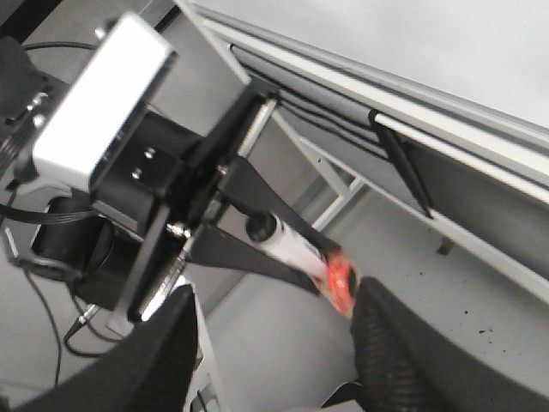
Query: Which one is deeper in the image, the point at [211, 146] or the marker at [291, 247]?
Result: point at [211, 146]
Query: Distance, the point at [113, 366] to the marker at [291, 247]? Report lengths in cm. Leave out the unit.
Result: 12
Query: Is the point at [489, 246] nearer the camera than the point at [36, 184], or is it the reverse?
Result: point at [36, 184]
